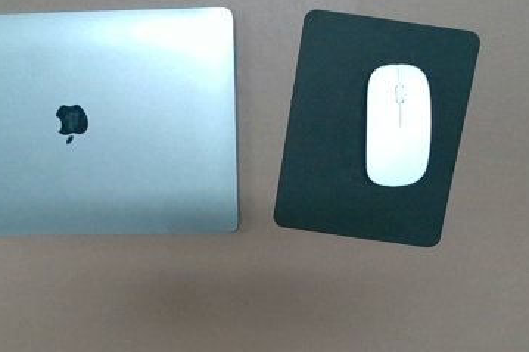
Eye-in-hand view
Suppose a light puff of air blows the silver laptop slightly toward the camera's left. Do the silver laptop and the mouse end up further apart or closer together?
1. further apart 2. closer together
1
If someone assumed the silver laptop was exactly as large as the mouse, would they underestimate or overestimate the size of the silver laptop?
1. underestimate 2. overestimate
1
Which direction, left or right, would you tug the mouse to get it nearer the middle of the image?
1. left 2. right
1
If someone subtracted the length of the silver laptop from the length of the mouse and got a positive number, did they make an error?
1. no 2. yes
2
